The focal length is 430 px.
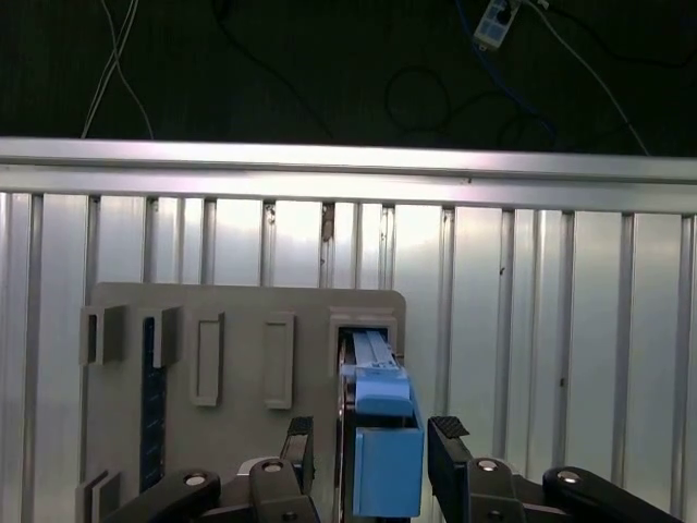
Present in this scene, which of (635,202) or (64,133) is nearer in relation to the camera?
(635,202)

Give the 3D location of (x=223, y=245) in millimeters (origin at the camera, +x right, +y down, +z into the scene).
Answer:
(-82, -14, 291)

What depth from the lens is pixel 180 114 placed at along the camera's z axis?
3.772 feet

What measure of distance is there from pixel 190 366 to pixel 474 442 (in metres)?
0.19

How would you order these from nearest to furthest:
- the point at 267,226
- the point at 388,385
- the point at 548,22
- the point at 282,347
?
the point at 388,385 → the point at 282,347 → the point at 267,226 → the point at 548,22

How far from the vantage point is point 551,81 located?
3.688 feet

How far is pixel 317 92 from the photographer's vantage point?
3.740 feet

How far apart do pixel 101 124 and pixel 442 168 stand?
1.17 metres

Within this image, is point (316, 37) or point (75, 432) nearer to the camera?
point (75, 432)

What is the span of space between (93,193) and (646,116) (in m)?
1.32

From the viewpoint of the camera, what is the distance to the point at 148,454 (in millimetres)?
261

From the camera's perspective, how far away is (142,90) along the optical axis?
115.1cm

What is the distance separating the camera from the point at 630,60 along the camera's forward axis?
3.685ft

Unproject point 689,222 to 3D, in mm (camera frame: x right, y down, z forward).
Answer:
(232, -29, 288)

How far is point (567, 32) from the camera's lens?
1.12 meters

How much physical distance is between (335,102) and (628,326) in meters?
1.00

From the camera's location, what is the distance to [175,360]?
0.921 ft

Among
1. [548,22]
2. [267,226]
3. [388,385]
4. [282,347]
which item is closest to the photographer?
[388,385]

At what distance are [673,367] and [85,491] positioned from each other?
1.263ft

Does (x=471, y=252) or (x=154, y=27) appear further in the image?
(x=154, y=27)

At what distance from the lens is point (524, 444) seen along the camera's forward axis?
11.31 inches

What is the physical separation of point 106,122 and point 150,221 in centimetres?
105.9

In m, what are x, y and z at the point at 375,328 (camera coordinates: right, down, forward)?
(0.017, 0.035, 0.246)
